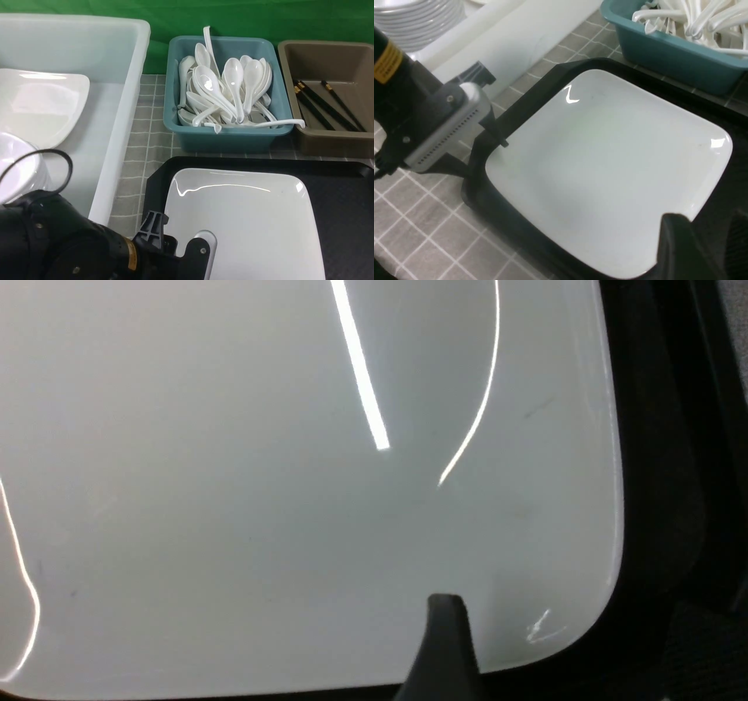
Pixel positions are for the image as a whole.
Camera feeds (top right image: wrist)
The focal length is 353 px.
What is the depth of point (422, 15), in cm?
47.4
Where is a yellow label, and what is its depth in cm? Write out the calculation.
Position in the image: (385, 62)
Edge pixels: (376, 80), (397, 48)
Span in the image = sqrt((397 - 376)^2 + (80 - 48)^2) = 38 px
Actual span ≈ 3.2 cm
Distance = focal length * actual span / span in the image = 353 * 3.2 / 38 = 29.7 cm
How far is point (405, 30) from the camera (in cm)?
47.7
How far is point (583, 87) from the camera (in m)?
0.519
